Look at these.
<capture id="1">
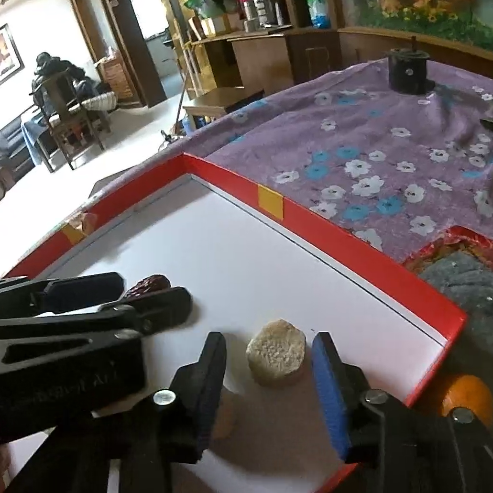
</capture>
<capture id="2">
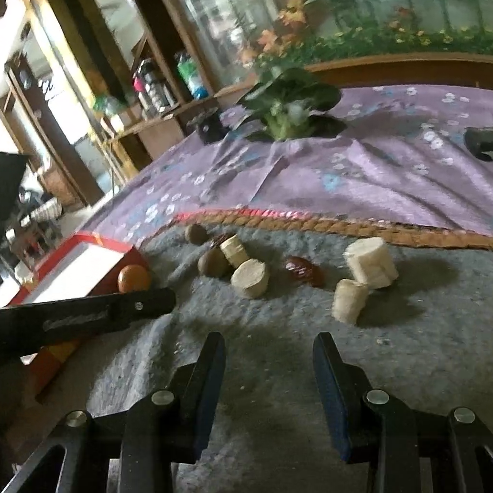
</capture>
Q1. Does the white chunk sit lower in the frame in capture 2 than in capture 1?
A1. no

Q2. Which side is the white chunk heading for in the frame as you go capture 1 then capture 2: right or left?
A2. right

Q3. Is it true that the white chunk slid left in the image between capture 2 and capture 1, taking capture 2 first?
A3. yes

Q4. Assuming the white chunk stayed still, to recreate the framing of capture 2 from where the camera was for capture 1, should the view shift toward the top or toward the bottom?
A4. toward the bottom

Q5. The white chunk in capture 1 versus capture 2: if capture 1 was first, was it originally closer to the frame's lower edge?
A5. yes

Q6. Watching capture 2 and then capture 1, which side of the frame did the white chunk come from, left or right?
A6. right

